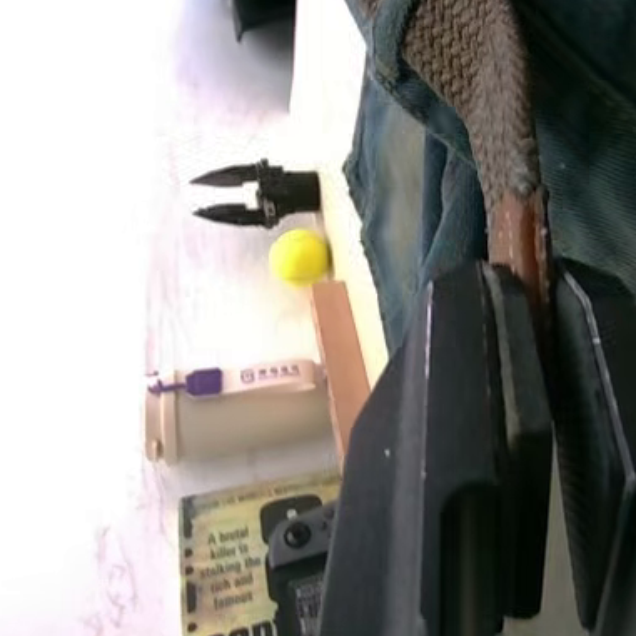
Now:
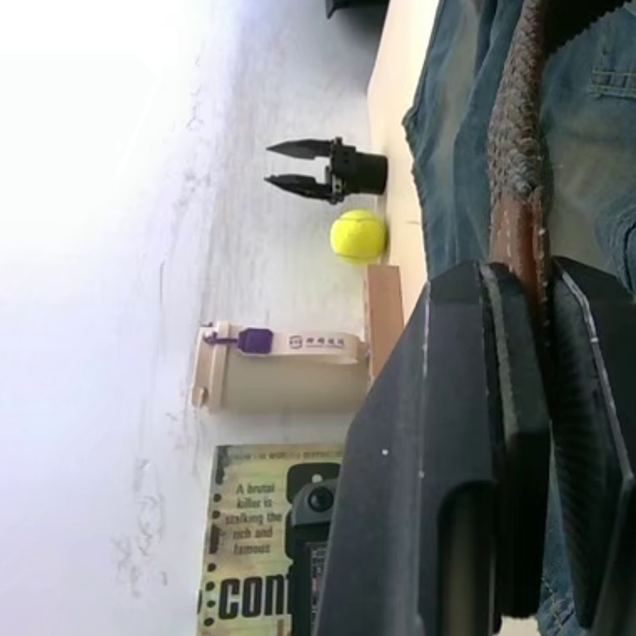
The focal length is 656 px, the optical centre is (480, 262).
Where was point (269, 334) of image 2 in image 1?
[218, 373]
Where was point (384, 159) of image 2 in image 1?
[315, 175]
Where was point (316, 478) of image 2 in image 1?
[290, 513]
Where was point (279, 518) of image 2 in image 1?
[258, 562]
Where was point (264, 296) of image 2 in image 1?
[209, 334]
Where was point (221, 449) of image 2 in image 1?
[185, 501]
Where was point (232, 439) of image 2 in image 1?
[197, 489]
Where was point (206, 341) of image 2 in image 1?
[151, 391]
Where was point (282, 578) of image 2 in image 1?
[270, 624]
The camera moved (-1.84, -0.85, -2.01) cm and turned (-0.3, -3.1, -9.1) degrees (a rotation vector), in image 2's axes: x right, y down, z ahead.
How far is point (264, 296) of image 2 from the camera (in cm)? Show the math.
In image 1: (209, 334)
Lens distortion: small
Without the rotation = (209, 334) rotated by (0.3, 3.1, 9.1) degrees = (242, 289)
Parallax in x = 242 - 264 = -22 px
Pixels from centre = 242 - 480 = -238 px
Depth = (focal length * move right - pixels from centre * move ahead) / parallax = (656 * (-1.84) - (-238) * (-2.01)) / (-22) = (-1207.04 - 478.38) / (-22) = -1685.42 / (-22) = 76.6 cm
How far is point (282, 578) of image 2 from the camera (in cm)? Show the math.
In image 1: (270, 624)
Lens distortion: too large to triangulate
Depth ~ 58.8 cm
